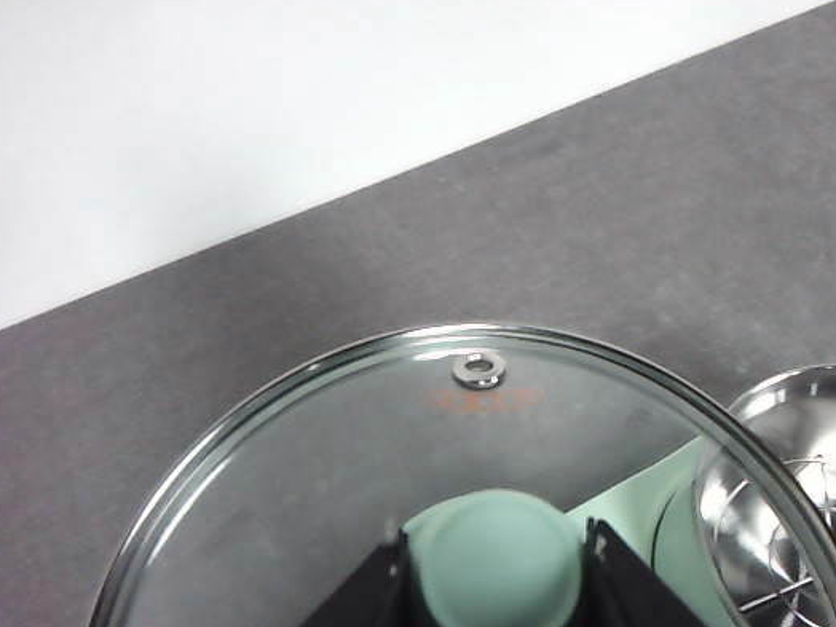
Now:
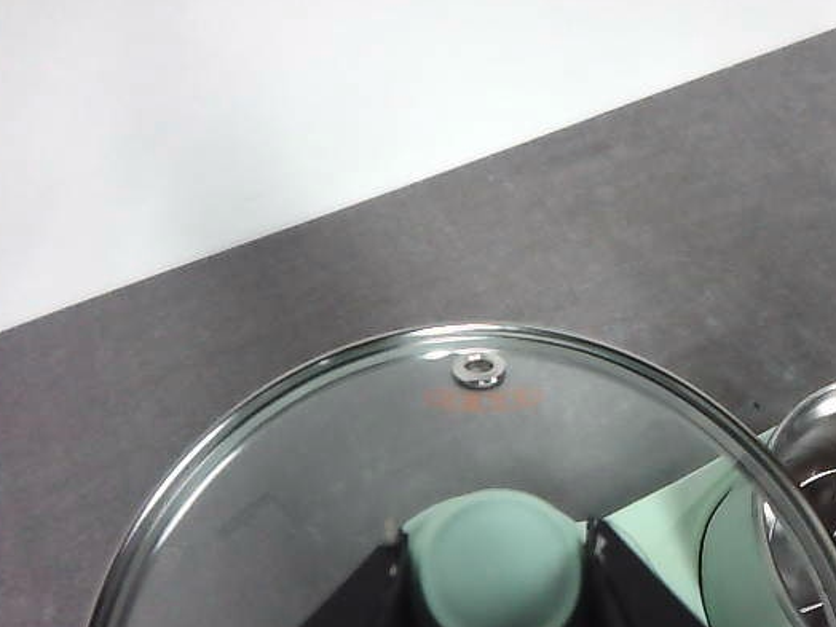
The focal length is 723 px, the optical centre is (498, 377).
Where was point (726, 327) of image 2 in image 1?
[678, 323]
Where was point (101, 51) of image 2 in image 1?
[27, 67]
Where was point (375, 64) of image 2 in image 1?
[314, 70]
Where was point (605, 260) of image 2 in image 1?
[557, 260]
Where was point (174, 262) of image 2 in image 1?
[119, 276]
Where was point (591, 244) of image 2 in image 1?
[542, 244]
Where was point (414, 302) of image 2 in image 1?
[365, 308]
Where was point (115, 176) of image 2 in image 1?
[51, 191]
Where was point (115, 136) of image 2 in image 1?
[48, 151]
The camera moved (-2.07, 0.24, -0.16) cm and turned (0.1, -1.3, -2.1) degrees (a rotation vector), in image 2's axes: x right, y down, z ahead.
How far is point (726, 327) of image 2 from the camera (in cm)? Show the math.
In image 1: (678, 323)
Lens distortion: small
Corrected for the turn = (678, 323) rotated by (-0.1, 1.3, 2.1) degrees = (697, 331)
Parallax in x = 697 - 726 = -29 px
Pixels from centre = 697 - 498 = 199 px
Depth = (focal length * move right - pixels from centre * move ahead) / parallax = (723 * (-2.07) - 199 * (-0.16)) / (-29) = (-1496.61 - (-31.84)) / (-29) = -1464.77 / (-29) = 50.5 cm
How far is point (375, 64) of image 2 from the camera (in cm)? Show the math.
In image 1: (314, 70)
Lens distortion: small
Corrected for the turn = (314, 70) rotated by (-0.1, 1.3, 2.1) degrees = (343, 67)
Parallax in x = 343 - 375 = -32 px
Pixels from centre = 343 - 498 = -155 px
Depth = (focal length * move right - pixels from centre * move ahead) / parallax = (723 * (-2.07) - (-155) * (-0.16)) / (-32) = (-1496.61 - 24.8) / (-32) = -1521.41 / (-32) = 47.5 cm
